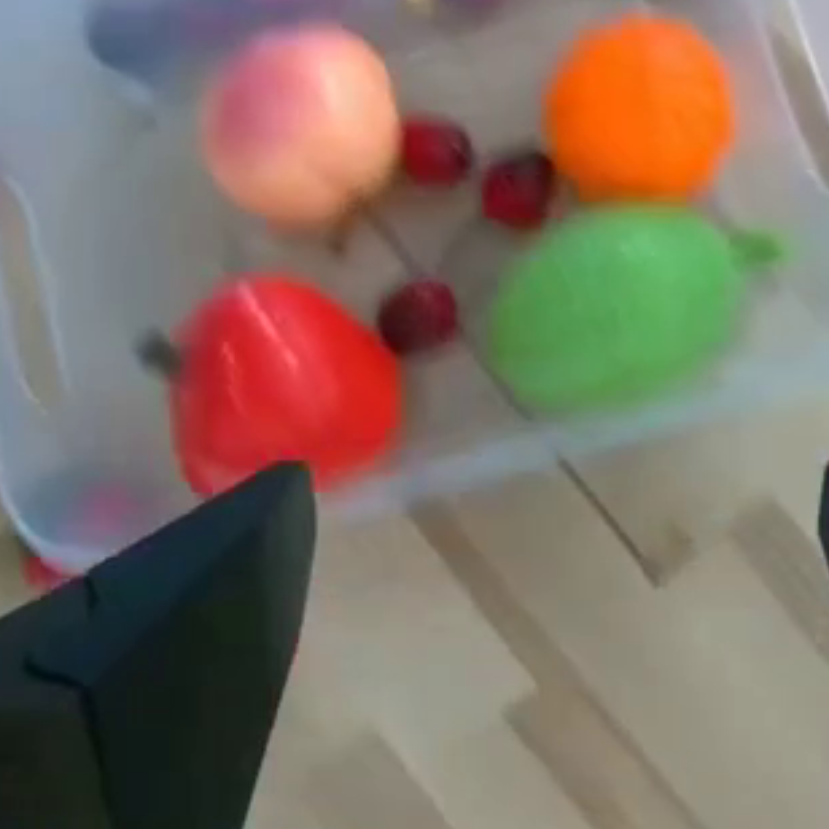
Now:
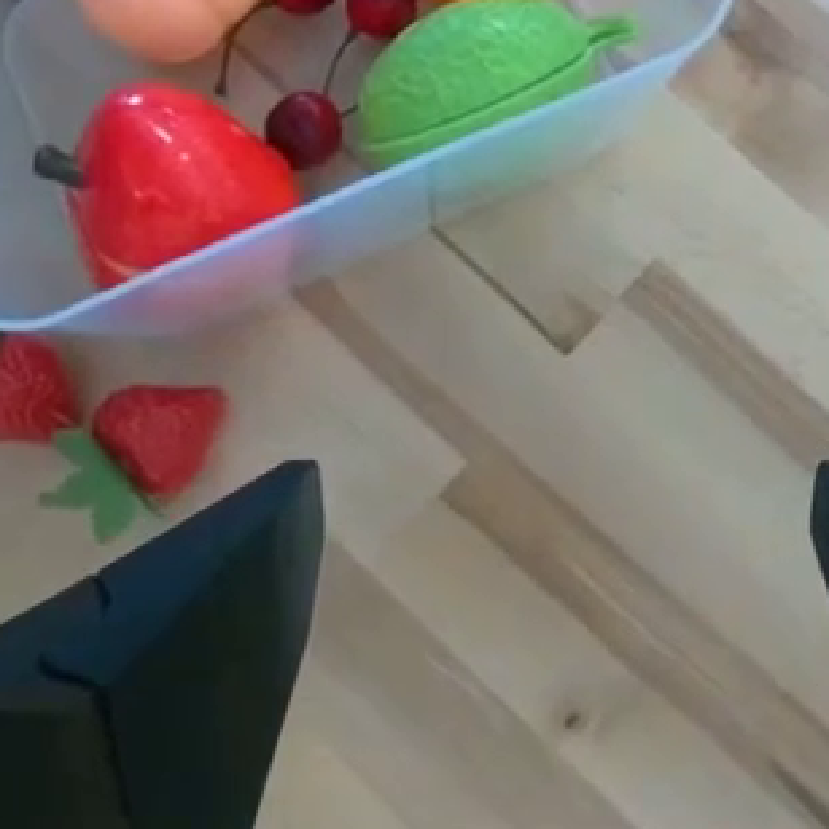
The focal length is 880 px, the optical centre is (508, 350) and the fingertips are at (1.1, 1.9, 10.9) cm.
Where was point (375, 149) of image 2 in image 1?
[491, 360]
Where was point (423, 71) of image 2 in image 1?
[554, 292]
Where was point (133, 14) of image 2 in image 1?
[260, 189]
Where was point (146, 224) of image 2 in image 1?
[241, 430]
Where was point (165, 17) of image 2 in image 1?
[291, 193]
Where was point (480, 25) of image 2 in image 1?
[621, 248]
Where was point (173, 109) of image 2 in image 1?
[283, 307]
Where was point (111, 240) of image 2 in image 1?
[206, 440]
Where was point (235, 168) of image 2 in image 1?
[339, 371]
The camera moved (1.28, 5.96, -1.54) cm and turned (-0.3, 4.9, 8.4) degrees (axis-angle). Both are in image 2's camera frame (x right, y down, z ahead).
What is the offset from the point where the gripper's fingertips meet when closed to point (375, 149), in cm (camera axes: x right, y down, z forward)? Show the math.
In image 1: (491, 360)
Lens distortion: small
Without the rotation = (491, 360) rotated by (0.3, -4.9, -8.4) degrees = (417, 363)
Disparity in y = 363 − 149 = 214 px
Pixels from centre = 363 − 350 = 13 px
Depth = (focal length × move down − pixels from centre × move ahead) ÷ disparity = (880 × 5.96 − 13 × (-1.54)) ÷ 214 = (5244.8 − (-20.02)) ÷ 214 = 5264.82 ÷ 214 = 24.6 cm
Right of the camera = (x − centre x) × depth ÷ focal length = (375 − 508) × 24.6 ÷ 880 = -3.7 cm
Down from the camera = (y − centre y) × depth ÷ focal length = (149 − 350) × 24.6 ÷ 880 = -5.6 cm
From the fingertips = (right, down, depth) − fingertips = (-3.7, -5.6, 24.6) − (1.1, 1.9, 10.9) = (-4.8, -7.5, 13.7) cm
Would closing now pinch that exact spot? no
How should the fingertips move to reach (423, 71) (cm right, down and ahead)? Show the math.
In image 1: (554, 292)
Lens distortion: small
Without the rotation = (554, 292) rotated by (0.3, -4.9, -8.4) degrees = (470, 287)
Disparity in y = 287 − 71 = 216 px
Pixels from centre = 287 − 350 = -63 px
Depth = (focal length × move down − pixels from centre × move ahead) ÷ disparity = (880 × 5.96 − (-63) × (-1.54)) ÷ 216 = (5244.8 − 97.02) ÷ 216 = 5147.78 ÷ 216 = 23.8 cm
Right of the camera = (x − centre x) × depth ÷ focal length = (423 − 508) × 23.8 ÷ 880 = -2.3 cm
Down from the camera = (y − centre y) × depth ÷ focal length = (71 − 350) × 23.8 ÷ 880 = -7.5 cm
From the fingertips = (right, down, depth) − fingertips = (-2.3, -7.5, 23.8) − (1.1, 1.9, 10.9) = (-3.4, -9.4, 12.9) cm
Would closing now pinch that exact spot? no
